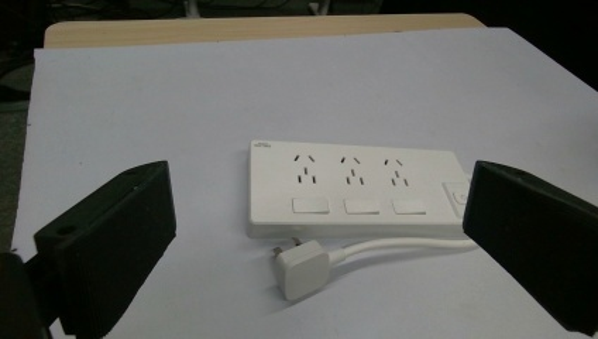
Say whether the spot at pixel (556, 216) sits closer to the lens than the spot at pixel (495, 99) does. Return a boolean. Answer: True
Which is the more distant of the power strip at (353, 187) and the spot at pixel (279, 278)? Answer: The power strip at (353, 187)
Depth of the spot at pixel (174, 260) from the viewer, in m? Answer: 0.227m
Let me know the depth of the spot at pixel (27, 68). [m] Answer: 1.232m
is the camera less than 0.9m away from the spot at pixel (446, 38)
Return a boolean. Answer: True
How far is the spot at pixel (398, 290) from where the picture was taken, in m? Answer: 0.245m
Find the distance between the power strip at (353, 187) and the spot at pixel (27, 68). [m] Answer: 1.557m
